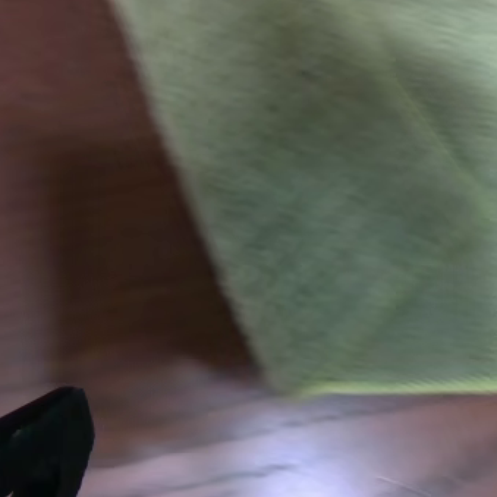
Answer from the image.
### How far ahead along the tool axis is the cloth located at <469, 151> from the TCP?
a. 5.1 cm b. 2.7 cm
a

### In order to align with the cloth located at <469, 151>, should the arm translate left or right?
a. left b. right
b

